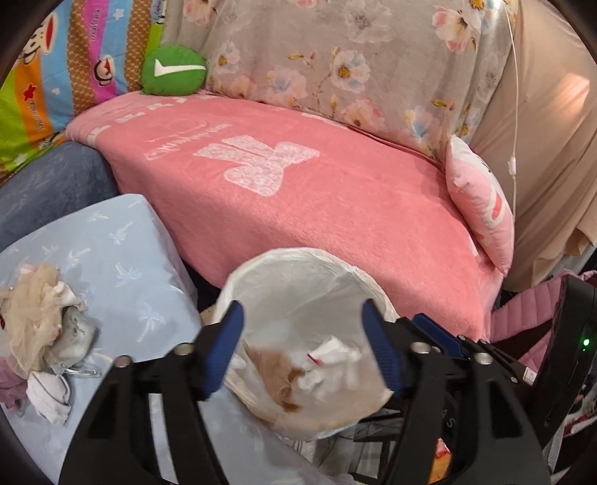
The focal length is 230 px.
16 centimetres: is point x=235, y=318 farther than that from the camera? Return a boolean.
False

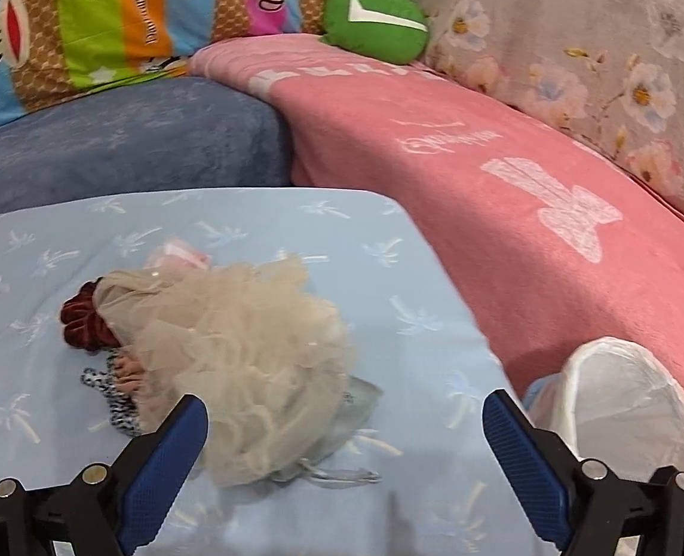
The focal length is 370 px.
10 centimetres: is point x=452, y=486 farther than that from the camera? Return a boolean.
True

